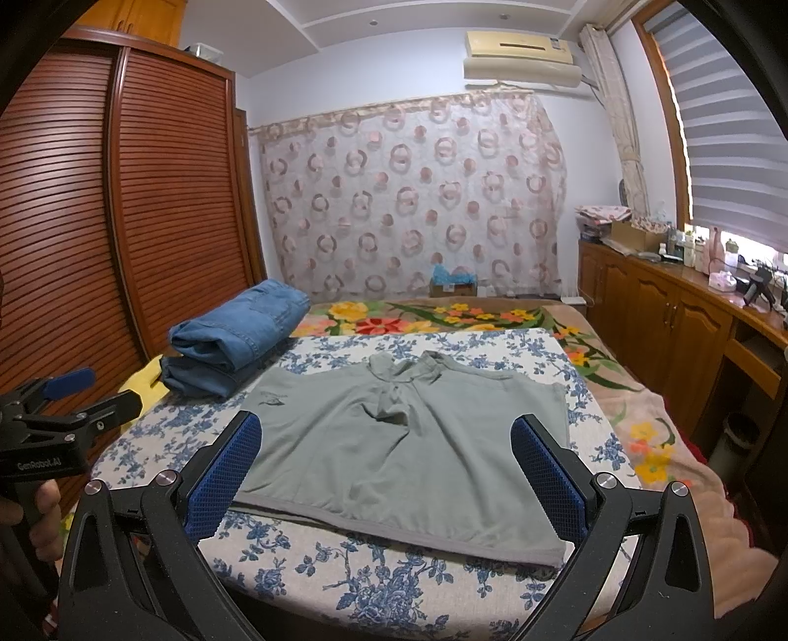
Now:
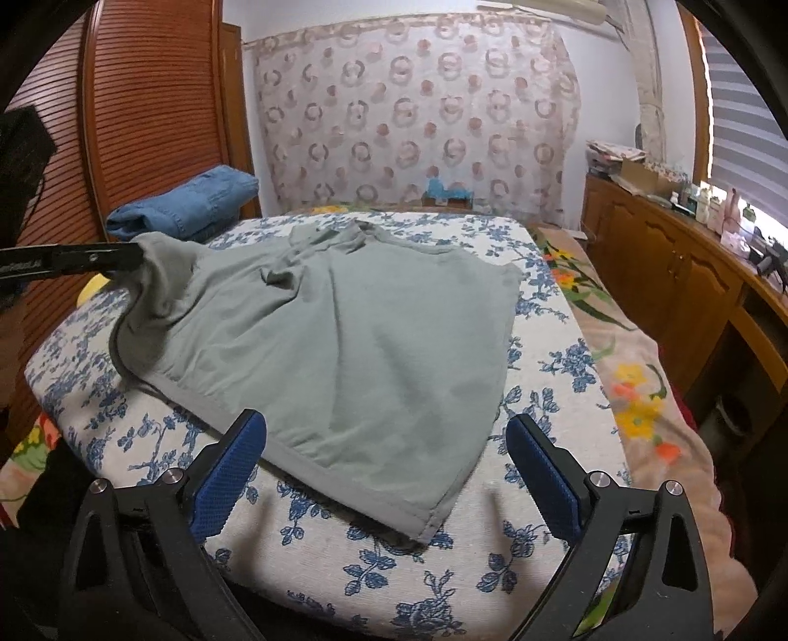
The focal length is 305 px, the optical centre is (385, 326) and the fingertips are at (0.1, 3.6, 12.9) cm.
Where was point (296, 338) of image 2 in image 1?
[430, 468]
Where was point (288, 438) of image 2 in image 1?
[461, 537]
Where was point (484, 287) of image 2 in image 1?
[542, 406]
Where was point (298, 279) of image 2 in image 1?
[408, 417]
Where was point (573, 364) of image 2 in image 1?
[610, 452]
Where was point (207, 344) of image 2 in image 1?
[356, 480]
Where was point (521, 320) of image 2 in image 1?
[573, 428]
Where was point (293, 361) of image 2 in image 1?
[438, 487]
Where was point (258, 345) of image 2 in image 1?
[401, 478]
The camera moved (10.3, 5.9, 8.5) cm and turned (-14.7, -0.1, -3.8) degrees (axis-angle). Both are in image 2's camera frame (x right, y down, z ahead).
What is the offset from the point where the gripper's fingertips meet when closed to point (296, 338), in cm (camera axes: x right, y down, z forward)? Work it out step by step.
In image 1: (430, 468)
Lens distortion: small
With the camera's turn undone = (430, 468) rotated by (14.7, 0.1, 3.8) degrees = (421, 384)
Parallax in x = 421 - 296 = 125 px
Pixels from centre = 421 - 385 = 36 px
Depth = (focal length × move right - pixels from centre × move ahead) / parallax = (305 × 10.3 - 36 × 8.5) / 125 = (3141.5 - 306) / 125 = 2835.5 / 125 = 22.7 cm
Right of the camera ≈ -6.8 cm
Down from the camera ≈ 0.9 cm
From the fingertips = (right, down, depth) - fingertips = (-6.8, 0.9, 22.7) - (0.1, 3.6, 12.9) = (-6.9, -2.7, 9.8) cm
Between the fingers? no
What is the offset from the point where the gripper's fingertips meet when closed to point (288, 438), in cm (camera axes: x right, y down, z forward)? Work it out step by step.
In image 1: (461, 537)
Lens distortion: too large to triangulate
Depth ≈ 14.7 cm
Right of the camera ≈ -5.1 cm
Down from the camera ≈ 5.9 cm
From the fingertips = (right, down, depth) - fingertips = (-5.1, 5.9, 14.7) - (0.1, 3.6, 12.9) = (-5.2, 2.3, 1.8) cm
Between the fingers? no
